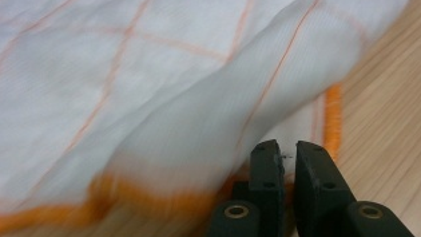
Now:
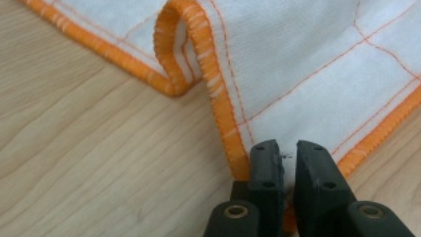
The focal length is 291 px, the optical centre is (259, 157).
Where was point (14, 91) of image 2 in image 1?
out of view
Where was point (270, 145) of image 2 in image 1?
on the gripper
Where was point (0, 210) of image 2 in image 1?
out of view
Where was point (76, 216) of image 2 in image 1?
out of view
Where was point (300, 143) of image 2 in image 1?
on the gripper
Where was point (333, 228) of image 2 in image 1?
on the gripper
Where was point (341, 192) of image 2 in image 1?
on the gripper
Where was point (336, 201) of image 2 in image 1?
on the gripper
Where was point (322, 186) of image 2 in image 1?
on the gripper
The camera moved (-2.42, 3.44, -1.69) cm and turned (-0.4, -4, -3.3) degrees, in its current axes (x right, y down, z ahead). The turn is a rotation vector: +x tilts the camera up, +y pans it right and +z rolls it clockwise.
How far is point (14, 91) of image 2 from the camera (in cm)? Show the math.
Match in image 1: out of view, so can't triangulate
Depth ≈ 12.8 cm
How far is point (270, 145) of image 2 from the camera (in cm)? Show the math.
Match in image 1: it moves with the camera, so can't triangulate
Depth ≈ 9.6 cm
